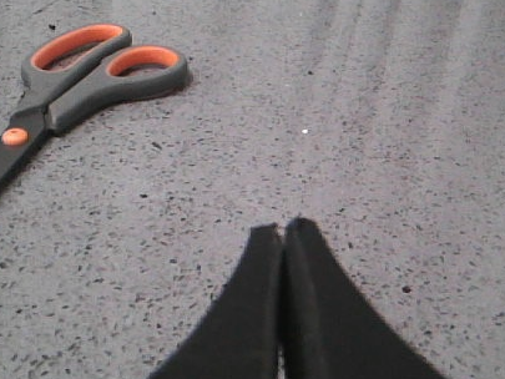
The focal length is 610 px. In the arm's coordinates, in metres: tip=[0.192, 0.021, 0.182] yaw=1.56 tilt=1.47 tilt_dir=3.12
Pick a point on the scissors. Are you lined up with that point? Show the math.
Scissors: at (109, 72)
Where the gripper would land if lowered vertically: below the picture
Offset right in the picture ≈ -0.084 m
Offset up in the picture ≈ 0.197 m
Picture right, in the arm's axes = (cos(yaw), sin(yaw)) = (cos(1.56), sin(1.56)) = (0.011, 1.000)
Picture up, in the arm's axes = (-sin(yaw), cos(yaw)) = (-1.000, 0.011)
Move = offset right * picture right + offset up * picture up = -0.084 * (0.011, 1.000) + 0.197 * (-1.000, 0.011) = (-0.198, -0.082) m
Goal = tip + move = (0.192, 0.021) + (-0.198, -0.082) = (-0.006, -0.061) m
Length of the move = sqrt((-0.198)^2 + (-0.082)^2) = 0.214 m
Lined up (within 0.02 m)? 0.214 >= 0.02, so no
